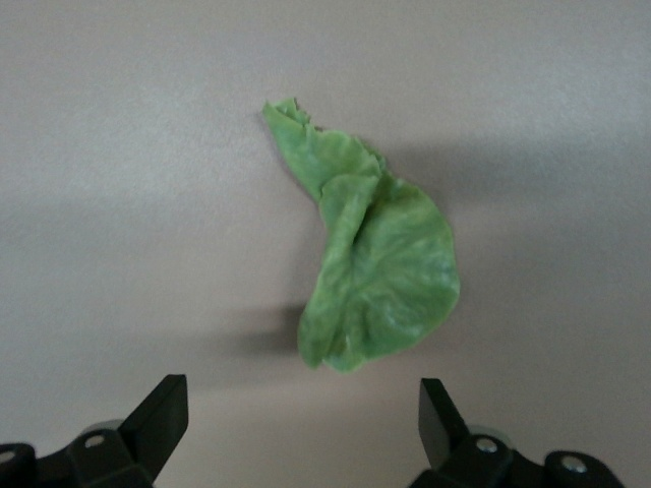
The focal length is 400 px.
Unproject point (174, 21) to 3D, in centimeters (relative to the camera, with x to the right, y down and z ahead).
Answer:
(-7.5, -11.0, 18.9)

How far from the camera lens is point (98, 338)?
224 mm

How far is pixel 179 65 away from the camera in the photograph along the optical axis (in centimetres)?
19.4

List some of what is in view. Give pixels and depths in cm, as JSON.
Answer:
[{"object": "leaf", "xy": [375, 260], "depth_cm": 20.8}]

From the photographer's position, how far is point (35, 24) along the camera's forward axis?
189 mm

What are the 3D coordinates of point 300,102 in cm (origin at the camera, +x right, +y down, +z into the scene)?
(-1.4, -7.4, 19.8)

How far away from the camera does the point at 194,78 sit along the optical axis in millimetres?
195

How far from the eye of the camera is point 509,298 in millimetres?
220

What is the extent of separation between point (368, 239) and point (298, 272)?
43 mm

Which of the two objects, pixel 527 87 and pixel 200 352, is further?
pixel 200 352

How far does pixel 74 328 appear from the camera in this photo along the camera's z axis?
8.76 inches

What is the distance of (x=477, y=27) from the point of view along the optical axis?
0.190m

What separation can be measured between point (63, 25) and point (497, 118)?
0.718 ft

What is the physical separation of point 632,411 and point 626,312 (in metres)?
0.064

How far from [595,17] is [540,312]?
152mm

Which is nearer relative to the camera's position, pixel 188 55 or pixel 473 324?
pixel 188 55

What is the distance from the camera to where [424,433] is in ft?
0.464
